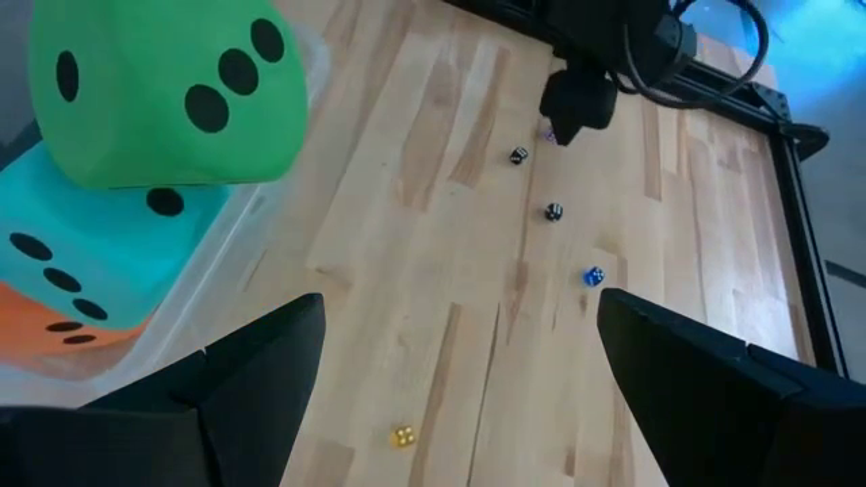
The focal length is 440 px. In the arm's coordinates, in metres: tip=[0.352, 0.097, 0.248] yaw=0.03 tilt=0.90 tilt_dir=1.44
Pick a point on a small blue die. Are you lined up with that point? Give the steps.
Small blue die: at (593, 276)
Where the gripper would land, going straight down: (375, 433)
Error right in the picture ≈ 0.207 m
Error up in the picture ≈ 0.150 m
Picture right, in the arm's axes = (cos(yaw), sin(yaw)) = (cos(0.03), sin(0.03)) = (1.000, 0.030)
Picture up, in the arm's axes = (-sin(yaw), cos(yaw)) = (-0.030, 1.000)
Move = error right * picture right + error up * picture up = 0.207 * (1.000, 0.030) + 0.150 * (-0.030, 1.000) = (0.202, 0.156) m
New position = tip + move = (0.352, 0.097) + (0.202, 0.156) = (0.554, 0.253) m
Length of the move = sqrt(0.202^2 + 0.156^2) = 0.255 m
Lined up (within 0.02 m)? 0.255 >= 0.02, so no
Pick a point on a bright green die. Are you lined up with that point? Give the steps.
Bright green die: at (169, 89)
Where the gripper would land, going straight down: (375, 433)
Error right in the picture ≈ -0.095 m
Error up in the picture ≈ 0.074 m
Picture right, in the arm's axes = (cos(yaw), sin(yaw)) = (cos(0.03), sin(0.03)) = (1.000, 0.030)
Picture up, in the arm's axes = (-sin(yaw), cos(yaw)) = (-0.030, 1.000)
Move = error right * picture right + error up * picture up = -0.095 * (1.000, 0.030) + 0.074 * (-0.030, 1.000) = (-0.097, 0.071) m
New position = tip + move = (0.352, 0.097) + (-0.097, 0.071) = (0.255, 0.168) m
Length of the move = sqrt((-0.097)^2 + 0.071^2) = 0.120 m
Lined up (within 0.02 m)? 0.120 >= 0.02, so no
